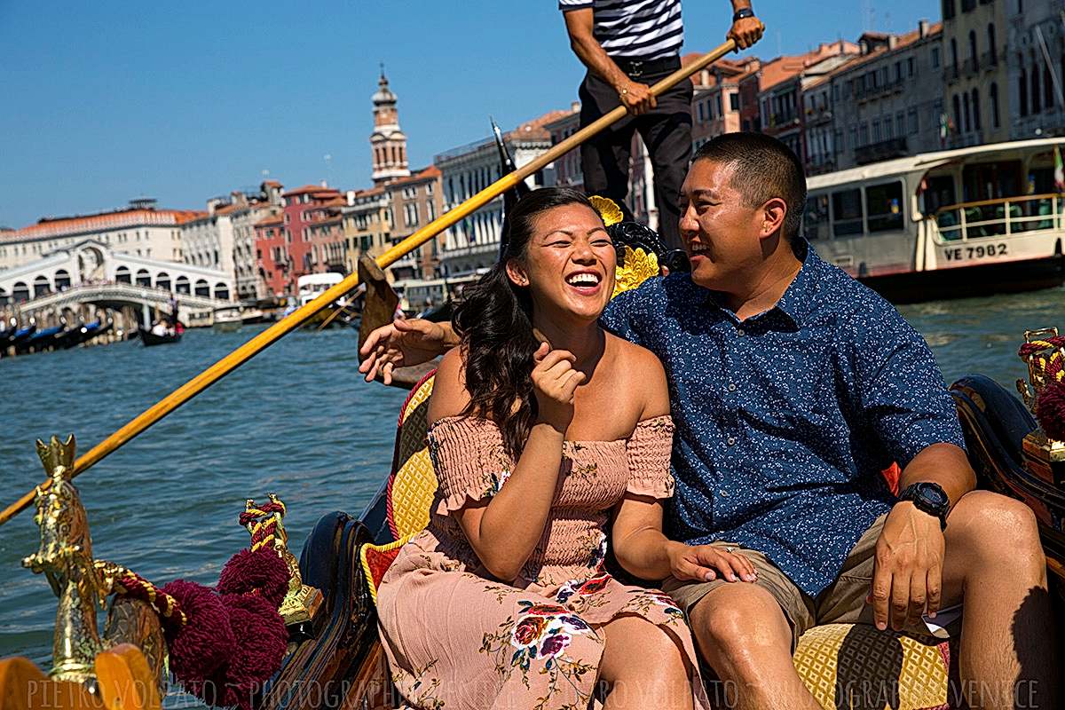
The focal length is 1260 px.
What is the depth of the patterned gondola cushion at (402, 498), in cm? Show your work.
Opposite edges: (434, 369), (370, 595)
Actual span ~ 31.8 cm
Span in pixels = sqrt((434 - 370)**2 + (595 - 369)**2) = 235 px
Depth = focal length * actual span / span in pixels = 1260 * 31.8 / 235 = 170.5 cm
